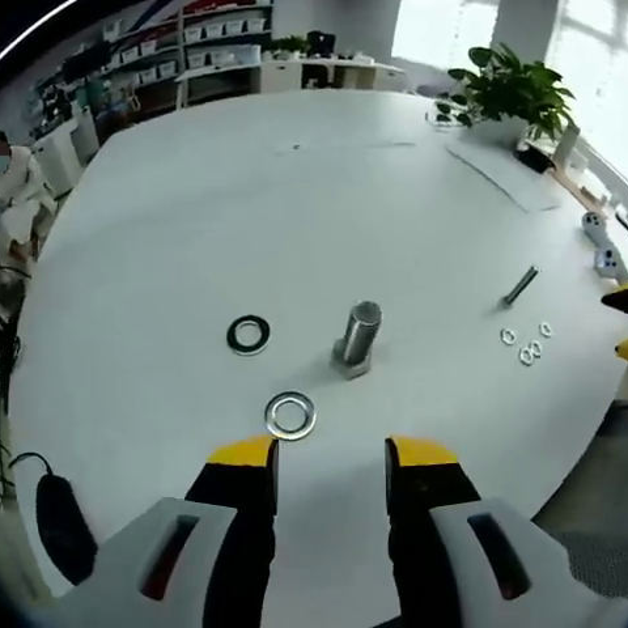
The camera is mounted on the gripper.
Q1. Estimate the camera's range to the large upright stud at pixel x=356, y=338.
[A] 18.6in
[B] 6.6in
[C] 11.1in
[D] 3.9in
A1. [B] 6.6in

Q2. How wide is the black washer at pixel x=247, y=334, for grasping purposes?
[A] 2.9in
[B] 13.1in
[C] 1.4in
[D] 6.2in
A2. [C] 1.4in

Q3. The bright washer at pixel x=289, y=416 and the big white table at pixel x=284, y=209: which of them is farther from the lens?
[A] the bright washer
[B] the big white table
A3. [B] the big white table

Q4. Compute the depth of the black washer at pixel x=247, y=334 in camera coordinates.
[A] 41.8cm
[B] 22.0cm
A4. [B] 22.0cm

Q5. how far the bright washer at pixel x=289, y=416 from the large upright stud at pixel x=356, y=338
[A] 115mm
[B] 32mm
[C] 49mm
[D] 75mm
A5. [D] 75mm

